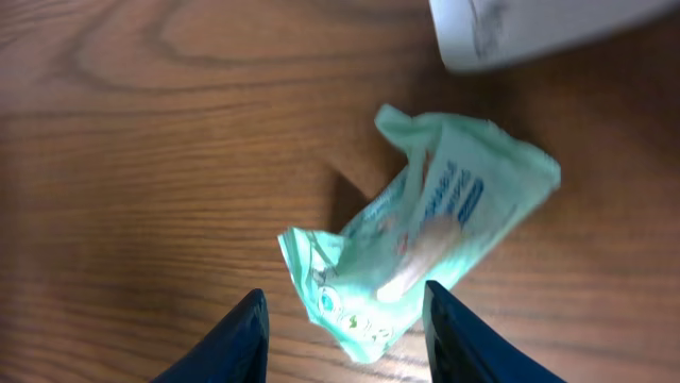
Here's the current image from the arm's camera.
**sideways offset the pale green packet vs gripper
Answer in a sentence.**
The left/right gap between the gripper fingers and the pale green packet measures 6.4 centimeters to the right.

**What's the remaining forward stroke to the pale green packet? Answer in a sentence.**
Counting only the direction the gripper points, the pale green packet is ahead of the jaw tips by 6.0 centimeters.

